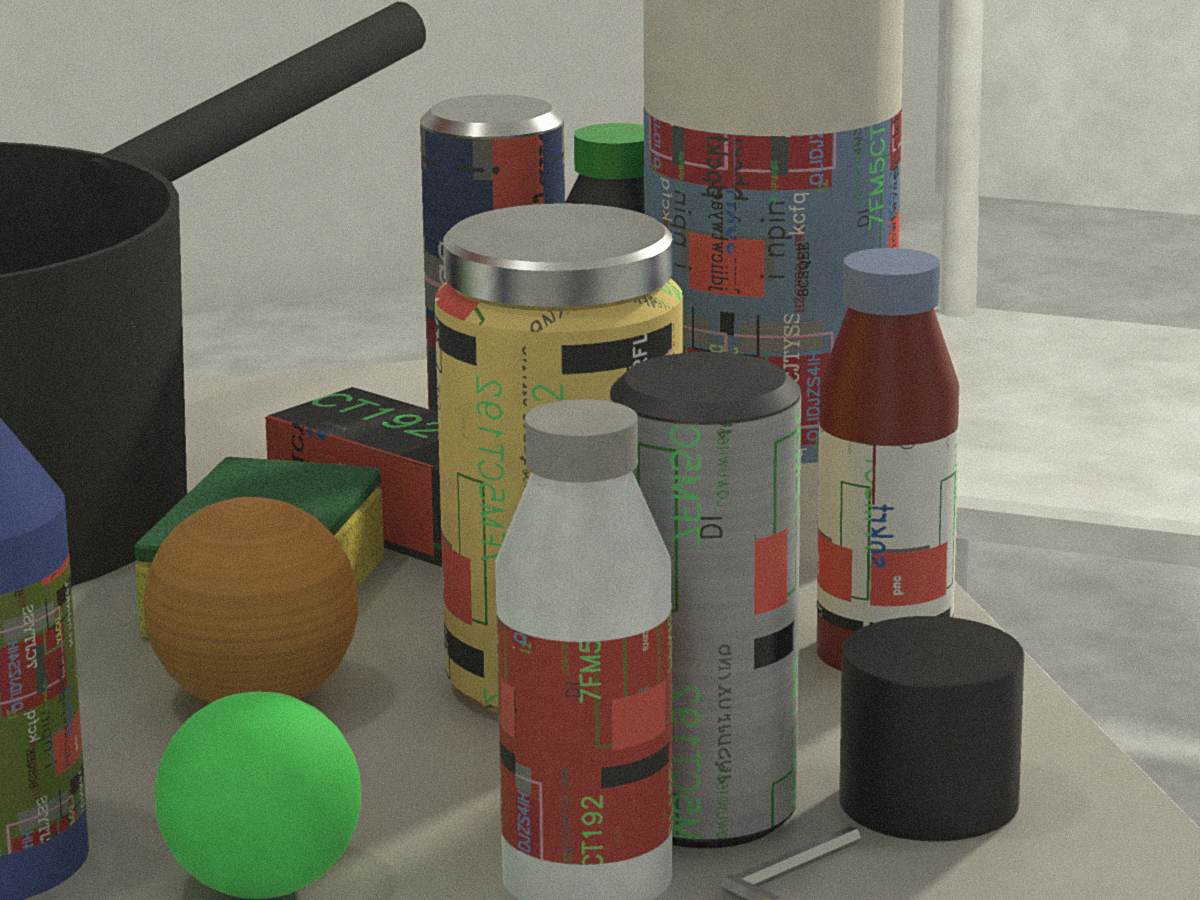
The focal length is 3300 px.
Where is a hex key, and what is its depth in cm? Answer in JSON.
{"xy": [786, 865], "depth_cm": 92.2}
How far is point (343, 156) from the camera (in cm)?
413.6
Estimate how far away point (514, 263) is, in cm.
97.4
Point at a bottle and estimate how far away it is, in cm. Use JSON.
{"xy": [886, 452], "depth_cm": 102.7}
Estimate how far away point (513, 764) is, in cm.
89.9
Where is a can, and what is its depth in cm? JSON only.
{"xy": [726, 582], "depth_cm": 90.9}
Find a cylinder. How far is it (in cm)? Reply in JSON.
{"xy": [931, 727], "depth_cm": 93.0}
